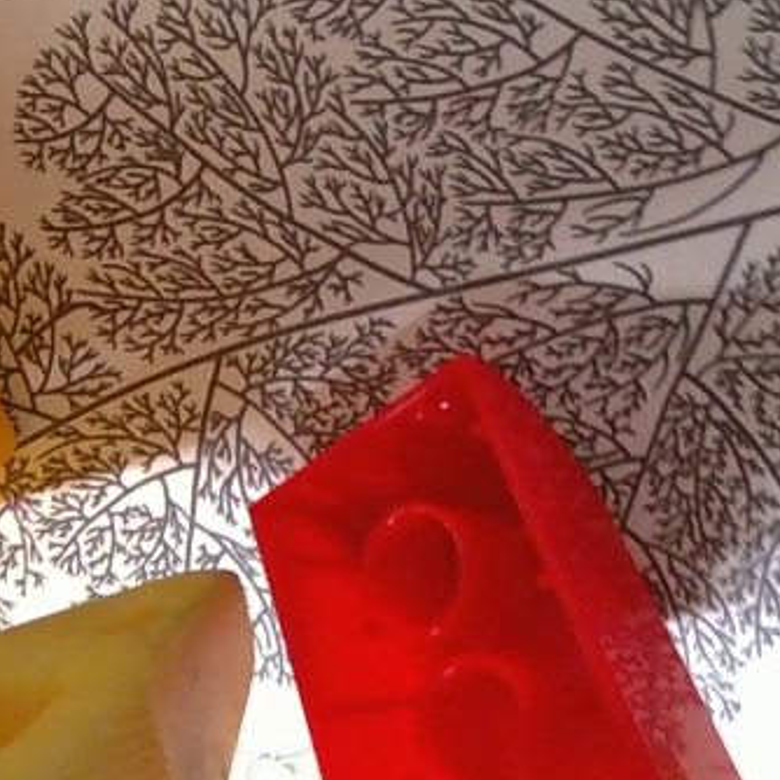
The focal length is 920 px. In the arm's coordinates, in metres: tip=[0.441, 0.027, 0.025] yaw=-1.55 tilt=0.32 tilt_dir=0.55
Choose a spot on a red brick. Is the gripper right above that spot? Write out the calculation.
Red brick: pixel (475, 615)
Where the gripper would land: (536, 608)
Gap right in the image ≈ -0.005 m
Gap up in the image ≈ 0.002 m
Image right, in the arm's axes = (cos(yaw), sin(yaw)) = (cos(-1.55), sin(-1.55)) = (0.021, -1.000)
Image up, in the arm's axes = (-sin(yaw), cos(yaw)) = (1.000, 0.021)
Move = gap right · image right + gap up · image up = -0.005 · (0.021, -1.000) + 0.002 · (1.000, 0.021) = (0.002, 0.005) m
Target = tip + move = (0.441, 0.027) + (0.002, 0.005) = (0.443, 0.032) m
Length of the move = √(0.002² + 0.005²) = 0.005 m
Lined up (within 0.02 m)? 0.005 < 0.02, so yes
